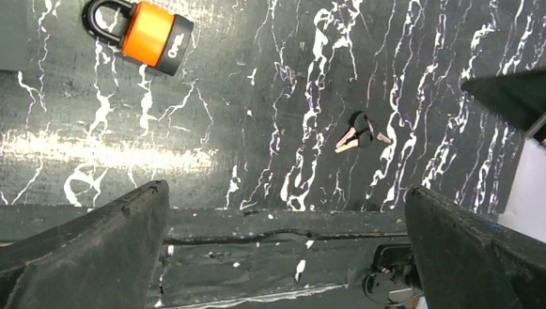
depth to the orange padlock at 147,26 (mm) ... 299
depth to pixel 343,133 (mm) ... 466
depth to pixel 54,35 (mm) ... 289
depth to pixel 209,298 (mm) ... 419
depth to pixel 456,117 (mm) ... 583
